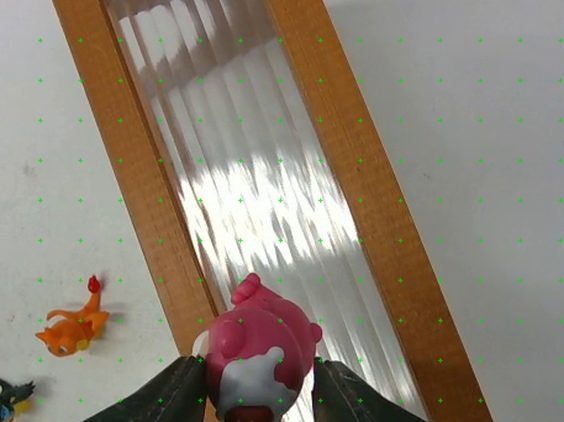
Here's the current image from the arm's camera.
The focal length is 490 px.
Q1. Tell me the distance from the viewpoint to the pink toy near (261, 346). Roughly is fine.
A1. 137 millimetres.

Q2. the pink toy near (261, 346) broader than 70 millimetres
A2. Nope.

